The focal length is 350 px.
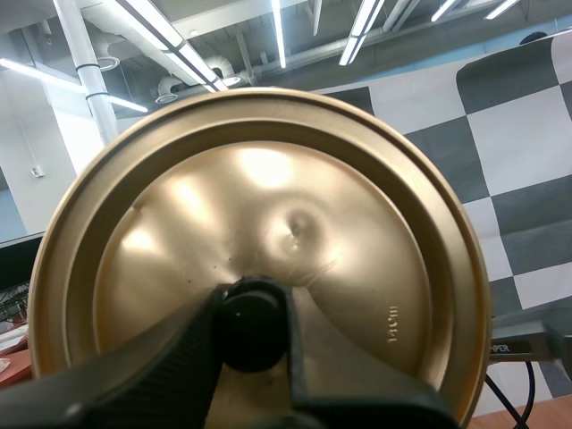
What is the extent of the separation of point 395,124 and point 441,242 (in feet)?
1.863

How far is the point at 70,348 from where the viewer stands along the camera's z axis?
14.0cm

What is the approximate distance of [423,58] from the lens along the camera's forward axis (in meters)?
5.365

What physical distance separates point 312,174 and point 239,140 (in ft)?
0.114

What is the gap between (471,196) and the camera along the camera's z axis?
0.646 meters

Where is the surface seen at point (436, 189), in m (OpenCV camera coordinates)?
(0.059, -0.010, 0.143)

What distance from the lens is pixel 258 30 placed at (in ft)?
14.535

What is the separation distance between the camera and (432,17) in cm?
511.0

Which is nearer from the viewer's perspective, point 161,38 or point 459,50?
point 161,38

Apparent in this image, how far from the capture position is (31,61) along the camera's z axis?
3.127 m

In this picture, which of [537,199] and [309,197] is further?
[537,199]

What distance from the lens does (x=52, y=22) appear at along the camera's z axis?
3.227 m

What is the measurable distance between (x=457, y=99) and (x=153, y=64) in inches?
178.29

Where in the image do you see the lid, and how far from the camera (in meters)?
(357, 223), 0.146 meters

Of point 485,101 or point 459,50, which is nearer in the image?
point 485,101

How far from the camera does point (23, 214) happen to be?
401.5 centimetres

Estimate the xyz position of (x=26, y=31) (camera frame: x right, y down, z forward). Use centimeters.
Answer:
(-242.1, -165.9, 314.0)

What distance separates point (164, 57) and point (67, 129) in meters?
1.423
